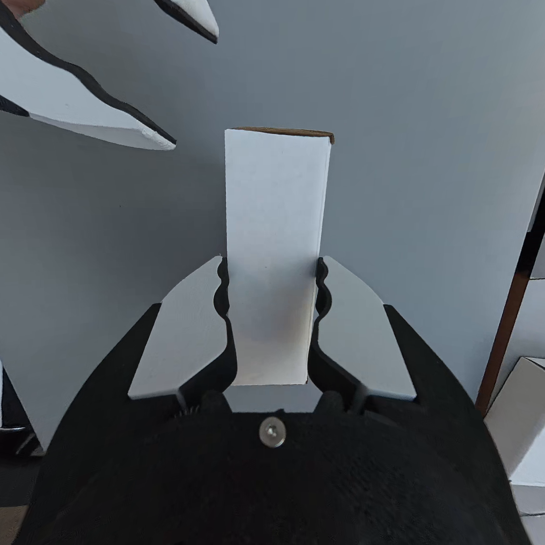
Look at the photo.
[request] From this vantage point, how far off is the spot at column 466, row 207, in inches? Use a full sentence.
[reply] From the lens, the spot at column 466, row 207 is about 9.2in away.
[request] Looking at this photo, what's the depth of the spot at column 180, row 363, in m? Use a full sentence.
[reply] Measured from the camera, the spot at column 180, row 363 is 0.068m away.
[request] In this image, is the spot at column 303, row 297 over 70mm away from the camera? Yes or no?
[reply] yes
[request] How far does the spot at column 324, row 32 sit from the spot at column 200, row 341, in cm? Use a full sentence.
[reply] The Euclidean distance from the spot at column 200, row 341 to the spot at column 324, row 32 measures 24.9cm.
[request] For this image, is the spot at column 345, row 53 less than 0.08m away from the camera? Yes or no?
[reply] no
